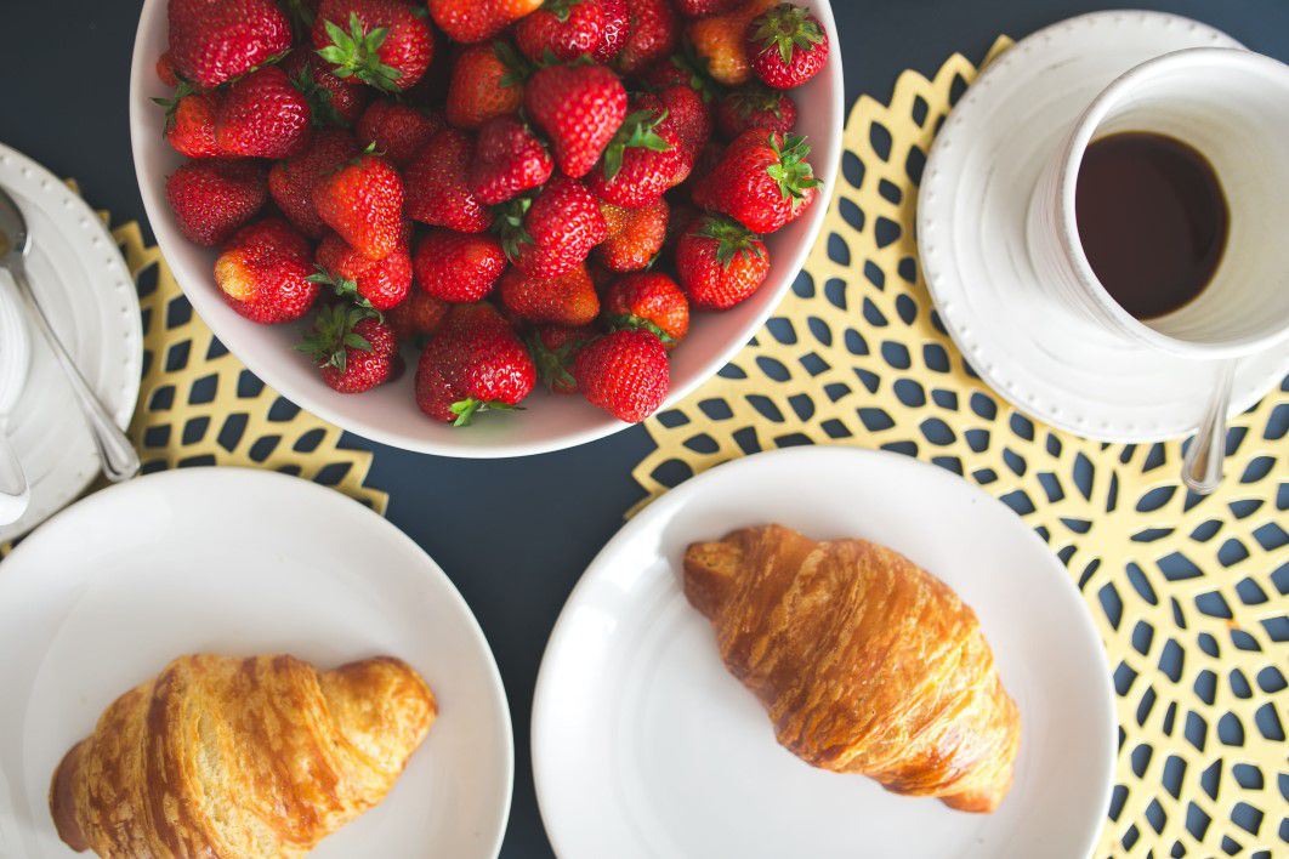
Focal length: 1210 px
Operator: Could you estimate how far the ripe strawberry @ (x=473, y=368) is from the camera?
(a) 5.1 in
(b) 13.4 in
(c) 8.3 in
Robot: (b)
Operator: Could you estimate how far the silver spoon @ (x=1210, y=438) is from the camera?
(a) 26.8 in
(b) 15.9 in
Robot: (b)
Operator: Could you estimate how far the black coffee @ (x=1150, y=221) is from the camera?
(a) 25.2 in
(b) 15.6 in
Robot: (b)
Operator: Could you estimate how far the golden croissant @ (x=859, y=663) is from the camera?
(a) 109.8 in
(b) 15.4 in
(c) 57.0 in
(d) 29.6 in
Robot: (b)
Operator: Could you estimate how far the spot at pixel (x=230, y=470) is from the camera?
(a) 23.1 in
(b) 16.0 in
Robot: (b)
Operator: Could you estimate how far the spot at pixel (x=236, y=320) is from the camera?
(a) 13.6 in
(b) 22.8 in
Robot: (a)
